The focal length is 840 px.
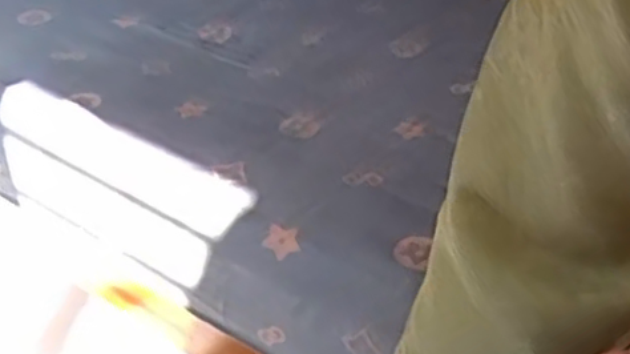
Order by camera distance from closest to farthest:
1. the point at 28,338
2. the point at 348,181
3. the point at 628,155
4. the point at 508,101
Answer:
the point at 628,155 < the point at 508,101 < the point at 348,181 < the point at 28,338

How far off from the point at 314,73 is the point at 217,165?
28.6cm

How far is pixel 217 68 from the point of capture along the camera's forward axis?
1.361 metres

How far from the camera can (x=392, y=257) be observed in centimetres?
96.4

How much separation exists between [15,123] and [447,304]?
3.265ft

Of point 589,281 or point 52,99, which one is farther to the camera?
point 52,99

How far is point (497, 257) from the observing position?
1.192ft

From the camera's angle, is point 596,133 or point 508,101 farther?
point 508,101

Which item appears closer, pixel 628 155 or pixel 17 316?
pixel 628 155

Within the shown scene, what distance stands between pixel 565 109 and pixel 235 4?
129.7 cm

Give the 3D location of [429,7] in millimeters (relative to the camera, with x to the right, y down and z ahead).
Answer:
(210, -307, 1512)

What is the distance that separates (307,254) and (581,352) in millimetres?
636

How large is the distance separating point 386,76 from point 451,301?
0.954 meters

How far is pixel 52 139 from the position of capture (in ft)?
4.040

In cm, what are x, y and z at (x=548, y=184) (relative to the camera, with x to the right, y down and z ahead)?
(9.2, 0.3, 32.1)

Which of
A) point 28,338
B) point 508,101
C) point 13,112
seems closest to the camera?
point 508,101

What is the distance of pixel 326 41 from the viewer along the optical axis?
1426mm

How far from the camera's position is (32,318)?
1550 millimetres

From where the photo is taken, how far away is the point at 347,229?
3.286 feet

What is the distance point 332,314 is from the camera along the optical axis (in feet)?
3.137

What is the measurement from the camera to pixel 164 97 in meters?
1.283

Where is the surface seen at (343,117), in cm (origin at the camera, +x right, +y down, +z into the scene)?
(4.3, -8.5, 121.5)

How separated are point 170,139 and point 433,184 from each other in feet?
1.246
